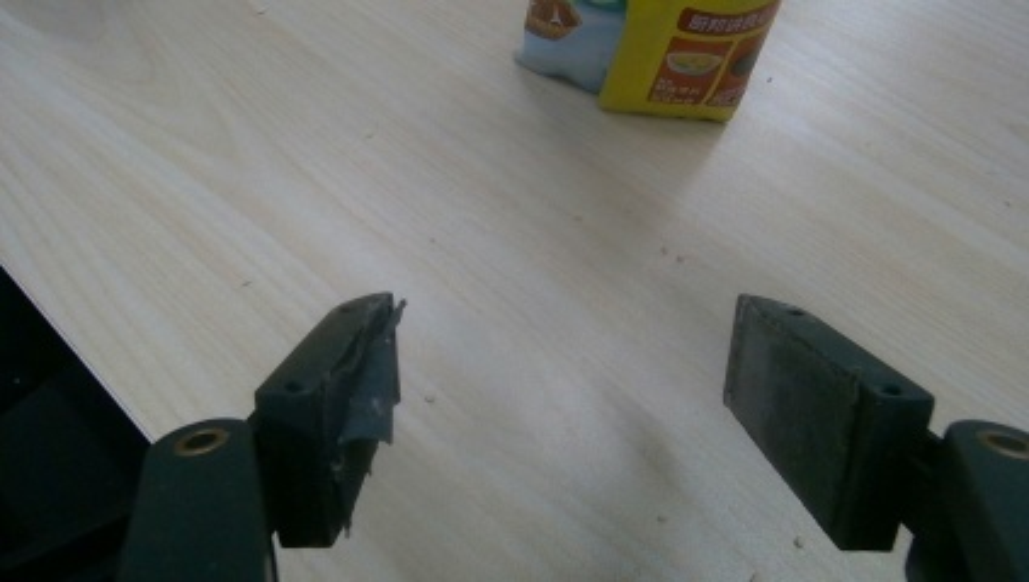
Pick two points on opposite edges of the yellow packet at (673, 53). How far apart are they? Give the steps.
Real size ≈ 4.0 cm
Opposite edges: (618, 49), (756, 61)
Apparent size = √((756 - 618)² + (61 - 49)²) = 139 px
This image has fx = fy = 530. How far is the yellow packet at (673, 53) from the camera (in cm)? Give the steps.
Depth = focal length × real size / apparent size = 530 × 4.0 / 139 = 15.3 cm
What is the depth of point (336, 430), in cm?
6.8
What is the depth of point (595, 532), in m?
0.12
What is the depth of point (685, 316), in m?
0.14
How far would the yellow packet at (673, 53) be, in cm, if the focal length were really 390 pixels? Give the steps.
Depth = focal length × real size / apparent size = 390 × 4.0 / 139 = 11.2 cm
